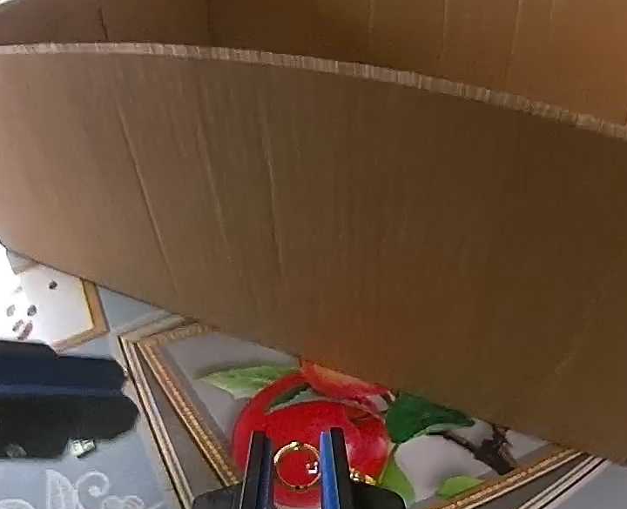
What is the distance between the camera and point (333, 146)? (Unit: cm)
Maybe 12.1 cm.
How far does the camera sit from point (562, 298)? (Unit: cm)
12.1 cm.
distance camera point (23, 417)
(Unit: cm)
The depth is 11.9 cm.
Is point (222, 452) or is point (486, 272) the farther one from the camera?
Point (222, 452) is the farther one.
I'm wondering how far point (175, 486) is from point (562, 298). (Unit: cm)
It comes to 12.5 cm.
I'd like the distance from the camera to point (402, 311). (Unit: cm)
Maybe 14.9 cm.
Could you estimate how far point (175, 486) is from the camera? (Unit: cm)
Approximately 15.2 cm.
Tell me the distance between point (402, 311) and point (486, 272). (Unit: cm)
Best guess: 3.1 cm.
